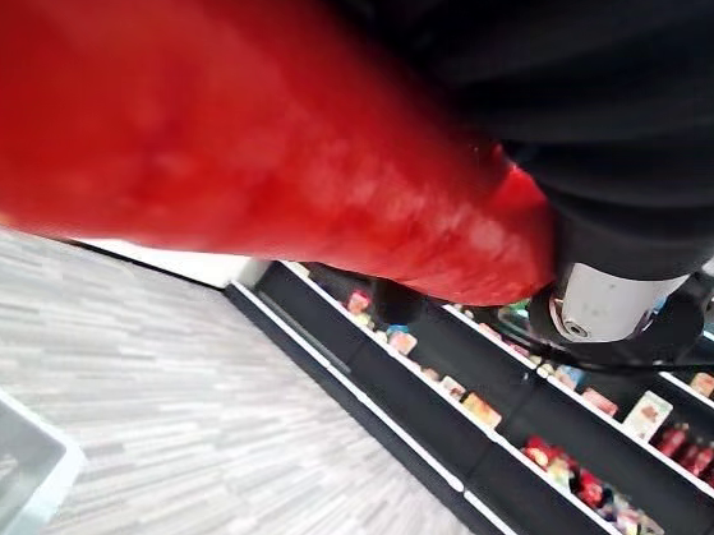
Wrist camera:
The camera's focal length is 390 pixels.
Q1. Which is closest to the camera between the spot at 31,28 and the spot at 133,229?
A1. spot at 31,28

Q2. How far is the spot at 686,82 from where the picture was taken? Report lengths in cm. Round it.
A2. 8

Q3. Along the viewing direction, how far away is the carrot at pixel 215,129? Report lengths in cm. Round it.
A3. 8

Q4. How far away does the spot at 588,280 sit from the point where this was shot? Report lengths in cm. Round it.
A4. 18

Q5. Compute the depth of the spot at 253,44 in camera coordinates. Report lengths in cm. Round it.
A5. 8

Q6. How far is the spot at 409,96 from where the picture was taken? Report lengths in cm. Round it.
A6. 11

